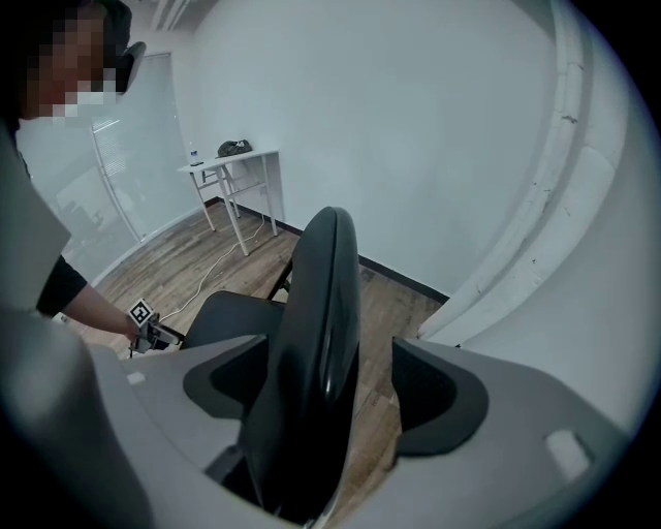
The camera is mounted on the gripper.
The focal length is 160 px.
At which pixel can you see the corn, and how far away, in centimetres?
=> I can't find the corn in this picture.
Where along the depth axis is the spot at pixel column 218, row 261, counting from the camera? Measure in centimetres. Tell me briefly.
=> Maybe 128.7 cm.
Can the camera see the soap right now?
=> No
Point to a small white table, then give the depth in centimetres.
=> column 232, row 160, 83.3 cm
